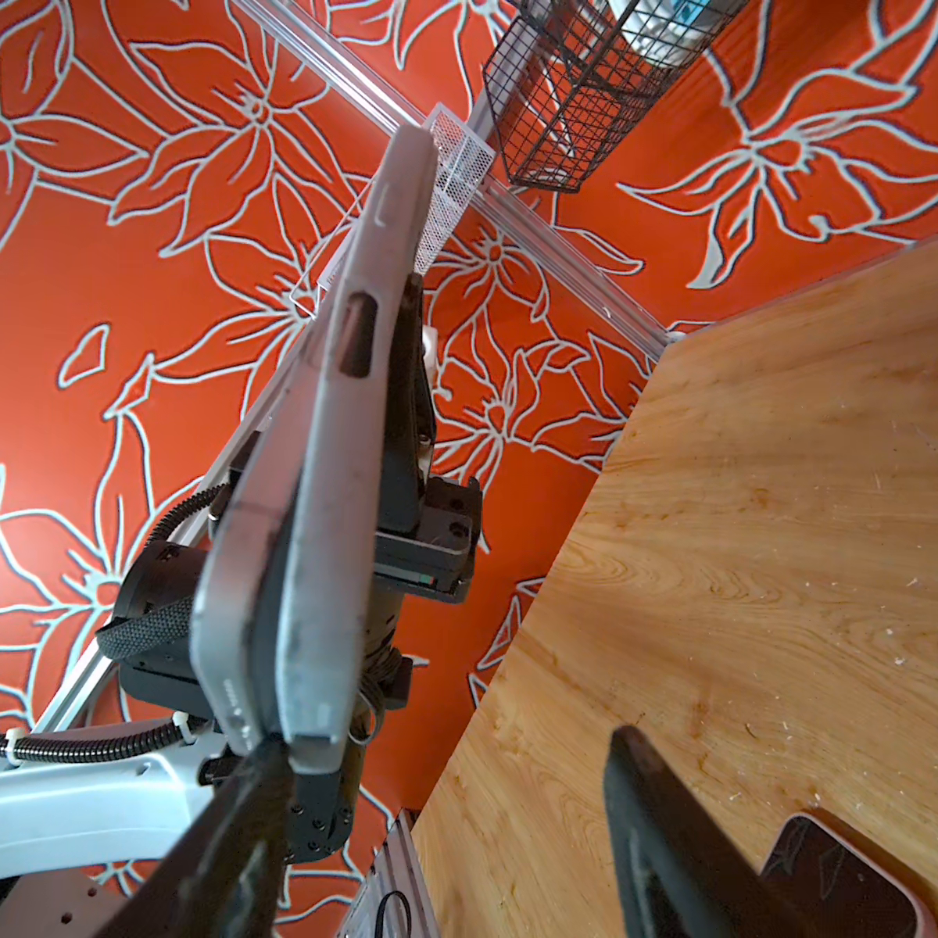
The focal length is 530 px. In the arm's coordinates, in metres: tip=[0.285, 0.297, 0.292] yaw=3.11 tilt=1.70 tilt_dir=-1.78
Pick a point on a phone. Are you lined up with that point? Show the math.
Phone: pixel (846, 896)
Where the gripper would land, going straight down: right of the image
Gap right in the image ≈ -0.035 m
Gap up in the image ≈ 0.115 m
Image right, in the arm's axes = (cos(yaw), sin(yaw)) = (cos(3.11), sin(3.11)) = (-1.000, 0.032)
Image up, in the arm's axes = (-sin(yaw), cos(yaw)) = (-0.032, -1.000)
Move = gap right × image right + gap up × image up = -0.035 × (-1.000, 0.032) + 0.115 × (-0.032, -1.000) = (0.031, -0.116) m
New position = tip + move = (0.285, 0.297) + (0.031, -0.116) = (0.316, 0.181) m
Length of the move = √(0.031² + (-0.116)²) = 0.120 m
Lined up (within 0.02 m)? 0.120 ≥ 0.02, so no
